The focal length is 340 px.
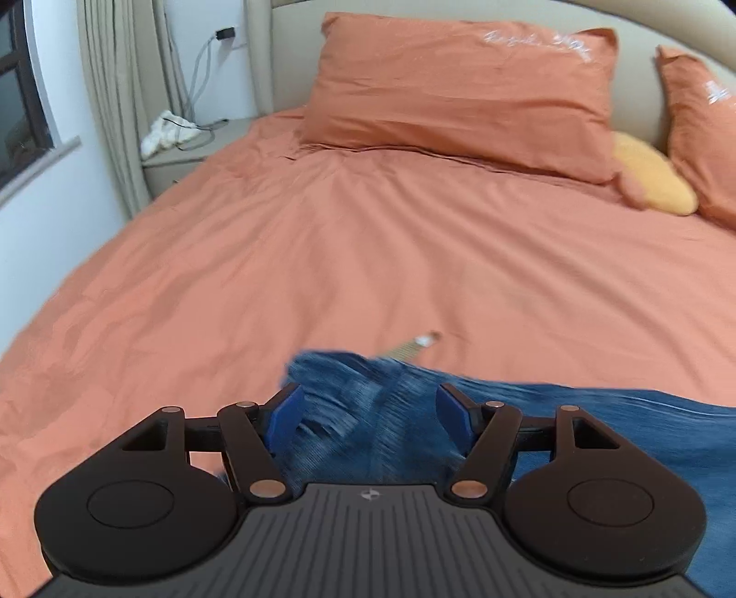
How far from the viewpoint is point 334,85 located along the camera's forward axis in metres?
0.579

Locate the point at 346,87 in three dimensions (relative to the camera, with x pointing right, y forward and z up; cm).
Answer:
(-4.5, 56.6, 44.1)

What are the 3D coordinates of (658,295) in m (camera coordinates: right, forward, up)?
(0.345, 0.294, 0.016)

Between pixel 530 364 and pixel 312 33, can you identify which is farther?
pixel 312 33

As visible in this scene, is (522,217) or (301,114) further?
(301,114)

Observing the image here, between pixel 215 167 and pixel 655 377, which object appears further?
pixel 215 167

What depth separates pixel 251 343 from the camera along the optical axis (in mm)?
294

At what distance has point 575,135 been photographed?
440mm

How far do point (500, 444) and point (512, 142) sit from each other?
55.9 centimetres

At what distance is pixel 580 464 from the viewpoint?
0.197 ft

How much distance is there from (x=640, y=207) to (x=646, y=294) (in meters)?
0.247

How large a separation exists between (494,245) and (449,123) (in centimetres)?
28.4

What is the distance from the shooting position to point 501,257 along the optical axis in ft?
1.174

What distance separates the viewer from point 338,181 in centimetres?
51.4

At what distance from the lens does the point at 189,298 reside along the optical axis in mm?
339

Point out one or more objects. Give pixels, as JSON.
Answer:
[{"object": "blue pants", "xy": [598, 414]}]

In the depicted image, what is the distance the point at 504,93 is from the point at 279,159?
44.3 cm

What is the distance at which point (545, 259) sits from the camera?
35.0 cm
